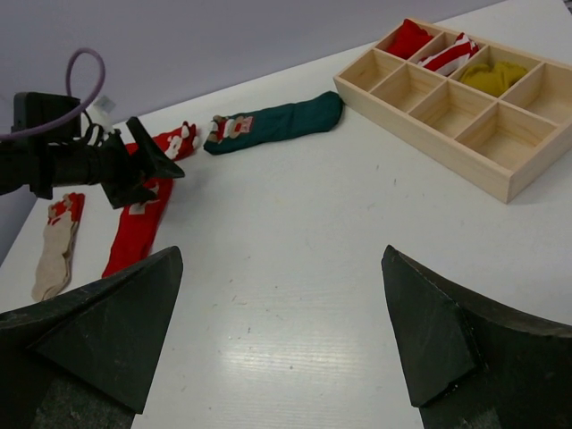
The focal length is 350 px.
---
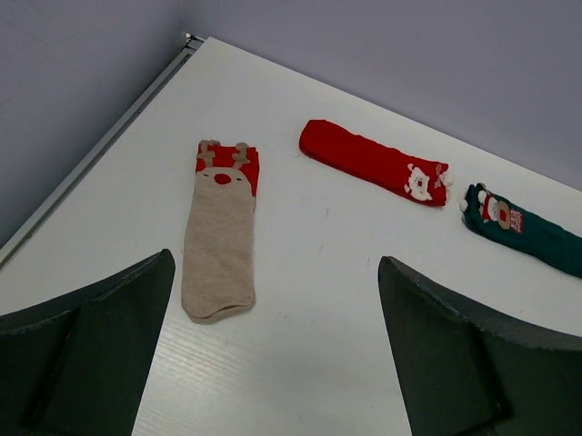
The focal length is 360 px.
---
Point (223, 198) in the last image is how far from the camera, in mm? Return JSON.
{"answer_mm": 444}
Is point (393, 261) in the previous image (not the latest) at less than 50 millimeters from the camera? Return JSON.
{"answer": false}
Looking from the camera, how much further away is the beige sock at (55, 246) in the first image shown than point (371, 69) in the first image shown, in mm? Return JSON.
{"answer_mm": 109}
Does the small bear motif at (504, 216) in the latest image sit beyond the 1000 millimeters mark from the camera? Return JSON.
{"answer": false}
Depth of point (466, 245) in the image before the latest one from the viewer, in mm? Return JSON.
{"answer_mm": 393}
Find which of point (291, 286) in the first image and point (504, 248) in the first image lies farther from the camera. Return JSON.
{"answer": "point (291, 286) in the first image"}
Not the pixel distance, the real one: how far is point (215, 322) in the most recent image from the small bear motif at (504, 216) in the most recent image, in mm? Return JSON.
{"answer_mm": 463}
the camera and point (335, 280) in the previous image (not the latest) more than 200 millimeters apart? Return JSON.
{"answer": true}
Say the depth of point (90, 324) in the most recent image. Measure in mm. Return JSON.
{"answer_mm": 87}
